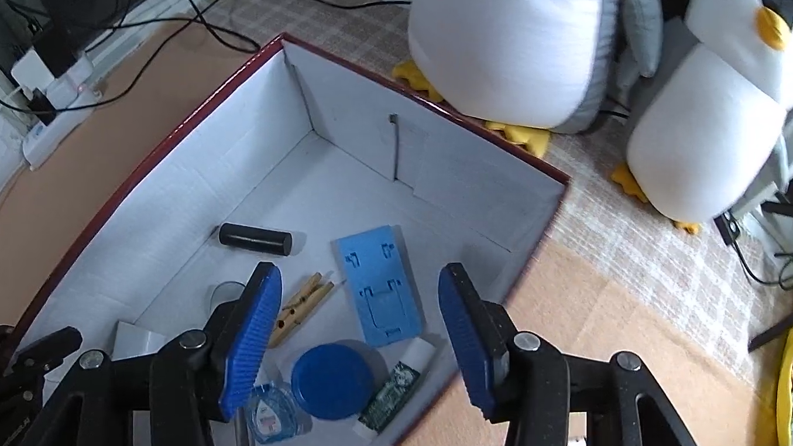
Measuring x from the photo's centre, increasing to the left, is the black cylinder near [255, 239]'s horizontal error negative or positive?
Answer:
Positive
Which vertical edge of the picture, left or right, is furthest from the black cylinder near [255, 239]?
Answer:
Right
